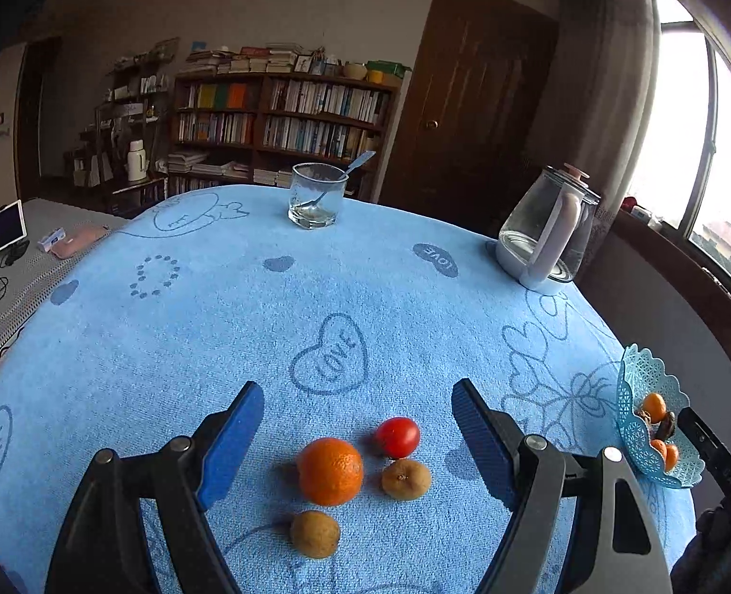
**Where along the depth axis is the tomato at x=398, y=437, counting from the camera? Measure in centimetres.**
Approx. 16.1 cm.

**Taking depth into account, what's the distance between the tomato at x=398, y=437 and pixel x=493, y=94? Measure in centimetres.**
Approx. 205.3 cm.

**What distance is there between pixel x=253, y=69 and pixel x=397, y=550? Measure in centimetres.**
Approx. 216.0 cm.

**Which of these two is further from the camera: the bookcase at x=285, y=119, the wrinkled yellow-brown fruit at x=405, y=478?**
The bookcase.

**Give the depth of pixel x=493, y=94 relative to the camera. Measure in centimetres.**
Approx. 143.1 cm.

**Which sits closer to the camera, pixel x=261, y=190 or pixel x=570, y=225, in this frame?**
Pixel x=570, y=225.

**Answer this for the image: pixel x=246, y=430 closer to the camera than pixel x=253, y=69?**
Yes.

